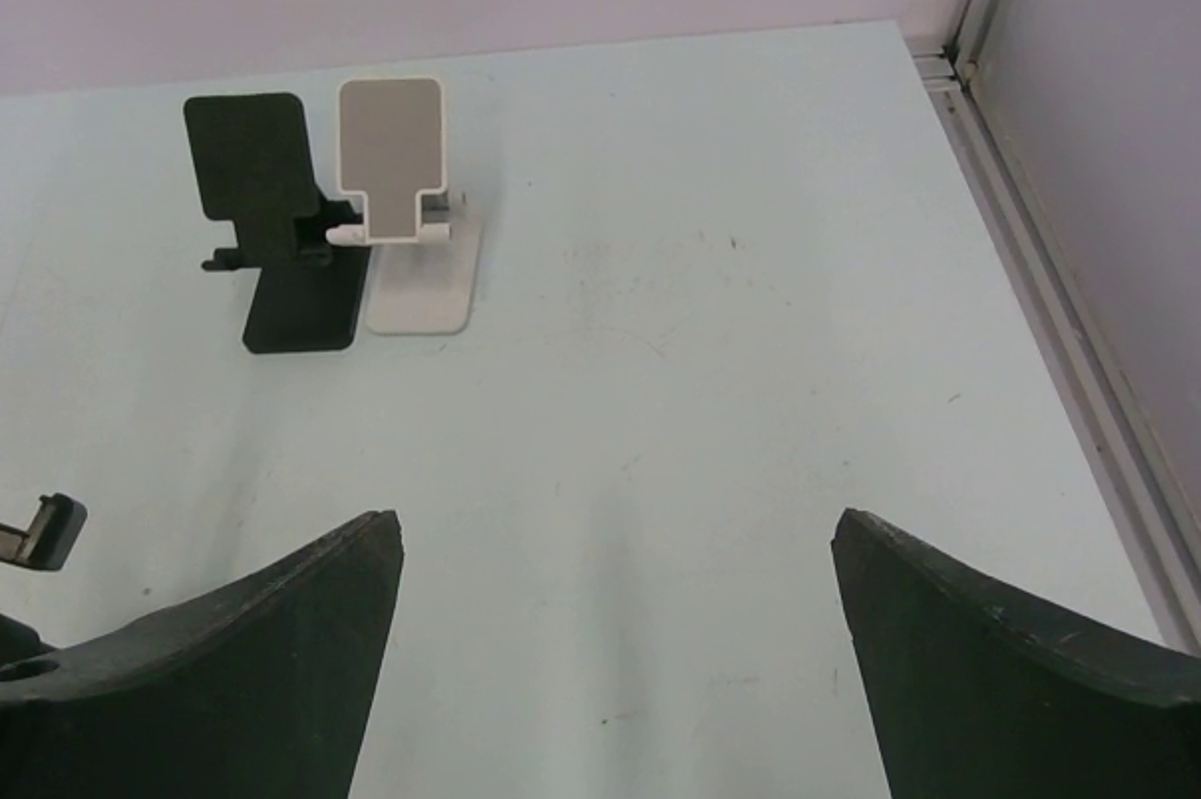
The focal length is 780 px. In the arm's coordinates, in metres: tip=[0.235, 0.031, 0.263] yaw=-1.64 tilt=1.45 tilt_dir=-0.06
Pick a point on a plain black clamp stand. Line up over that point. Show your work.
Plain black clamp stand: at (247, 140)
Spot straight below the gripper: (654, 762)
Offset right in the image ≈ -0.218 m
Offset up in the image ≈ 0.308 m
Image right, in the arm's axes = (cos(yaw), sin(yaw)) = (cos(-1.64), sin(-1.64)) = (-0.069, -0.998)
Image up, in the arm's axes = (-sin(yaw), cos(yaw)) = (0.998, -0.069)
Move = offset right × image right + offset up × image up = -0.218 × (-0.069, -0.998) + 0.308 × (0.998, -0.069) = (0.322, 0.196) m
Target = tip + move = (0.235, 0.031) + (0.322, 0.196) = (0.557, 0.227) m
Length of the move = √(0.322² + 0.196²) = 0.377 m
Lined up before the move (within 0.02 m)? 0.377 ≥ 0.02, so no
